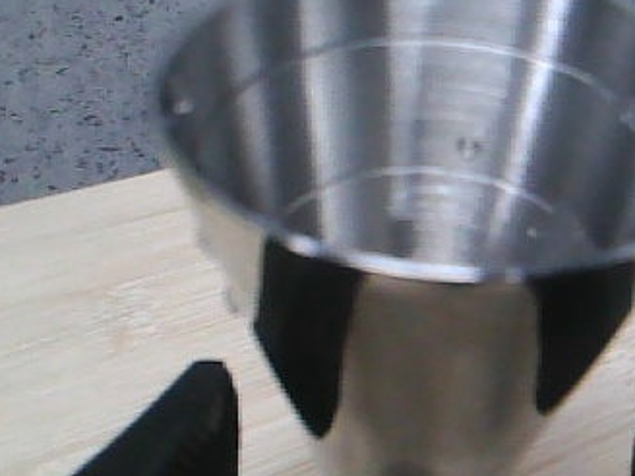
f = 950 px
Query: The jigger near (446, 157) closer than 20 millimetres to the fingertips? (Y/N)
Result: N
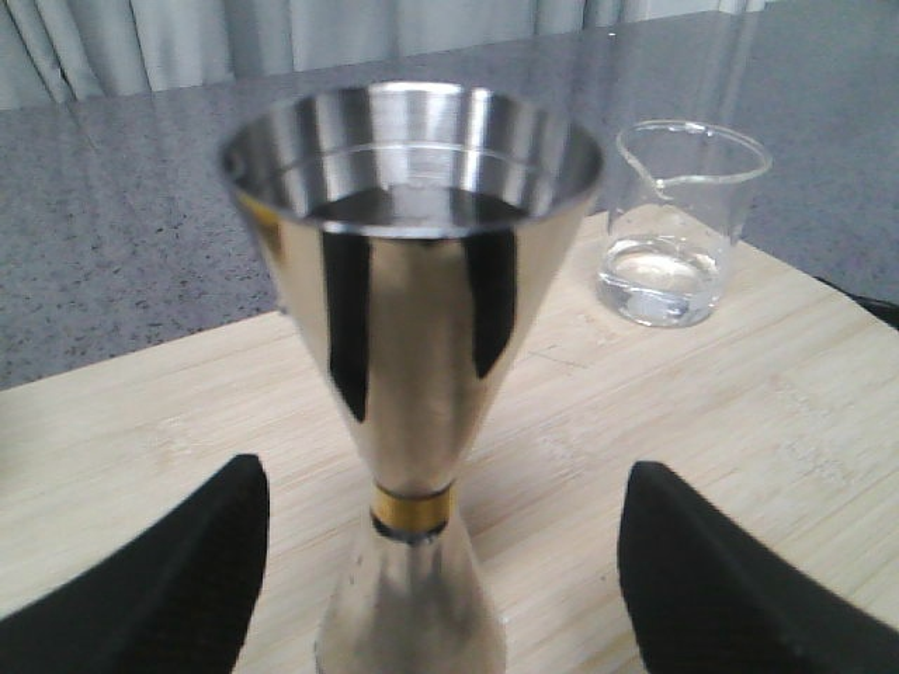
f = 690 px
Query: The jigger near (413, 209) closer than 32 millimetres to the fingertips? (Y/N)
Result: N
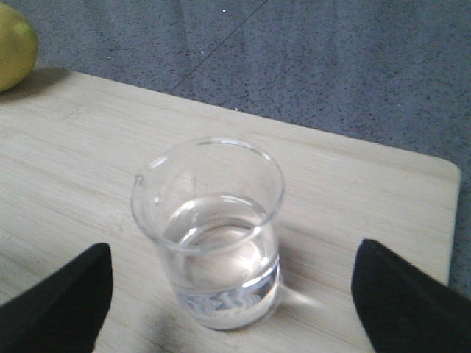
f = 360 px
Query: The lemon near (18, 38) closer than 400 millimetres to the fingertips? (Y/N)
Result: Y
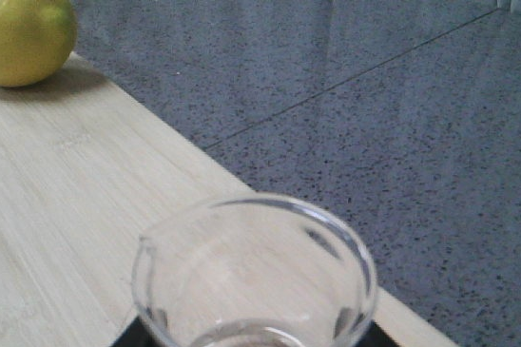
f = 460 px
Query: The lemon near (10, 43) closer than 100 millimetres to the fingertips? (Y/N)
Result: N
